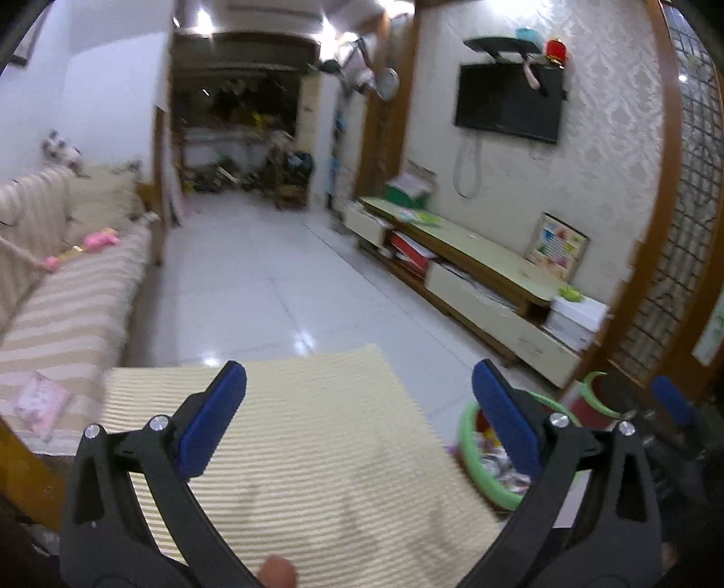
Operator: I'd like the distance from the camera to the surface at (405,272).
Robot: 1.79 m
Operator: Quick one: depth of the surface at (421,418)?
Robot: 0.41 m
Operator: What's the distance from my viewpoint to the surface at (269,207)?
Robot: 3.15 m
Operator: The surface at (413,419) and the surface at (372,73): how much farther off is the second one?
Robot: 1.78 m
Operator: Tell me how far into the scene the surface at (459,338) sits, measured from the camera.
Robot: 1.37 m
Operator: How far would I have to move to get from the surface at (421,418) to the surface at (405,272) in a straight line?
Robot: 1.42 m
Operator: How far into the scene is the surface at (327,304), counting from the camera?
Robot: 1.51 m
